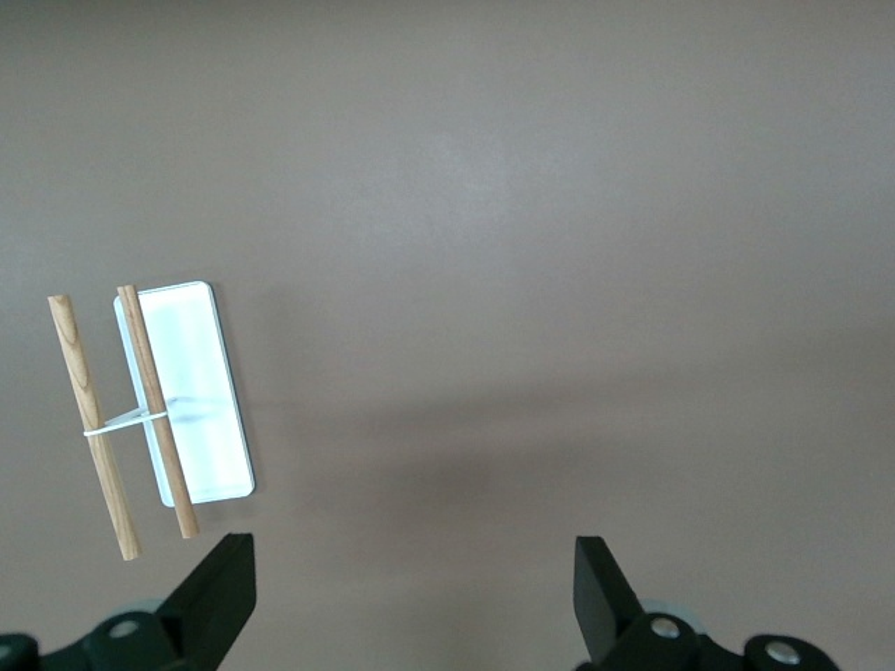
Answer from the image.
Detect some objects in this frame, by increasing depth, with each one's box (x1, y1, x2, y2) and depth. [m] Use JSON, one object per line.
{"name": "wooden stick", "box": [48, 295, 141, 561], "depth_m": 0.470}
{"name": "wooden stick", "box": [117, 285, 199, 538], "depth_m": 0.474}
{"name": "white rectangular tray", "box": [115, 281, 255, 507], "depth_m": 0.578}

